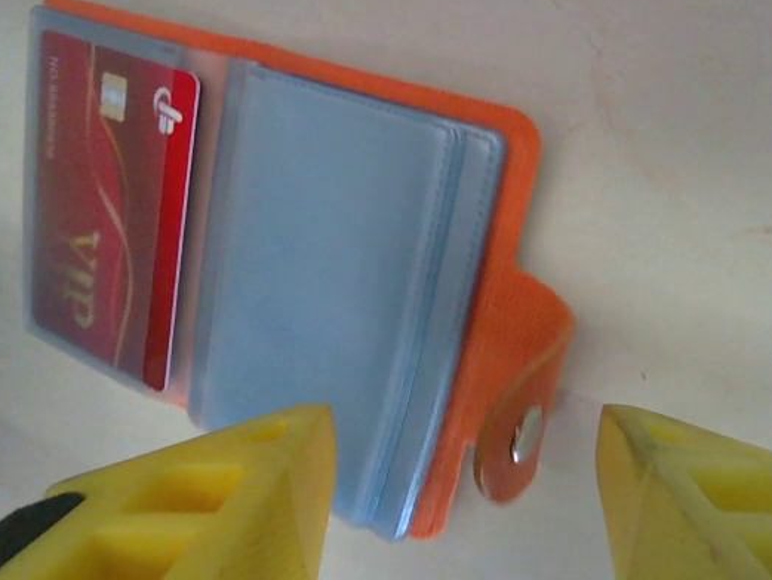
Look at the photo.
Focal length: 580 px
Would pushing the red credit card at pixel (116, 111) toward the wallet send it rightward in this image? yes
If y grows downward from the top of the photo, does the wallet have a bigger y than the red credit card at pixel (116, 111)? yes
If a plate must go to the left of both the wallet and the red credit card at pixel (116, 111) in the image, which one must it go beside, the wallet or the red credit card at pixel (116, 111)? the red credit card
If you rotated this photo by 180 degrees, would the wallet be the higher of the two, compared with the red credit card at pixel (116, 111)? yes
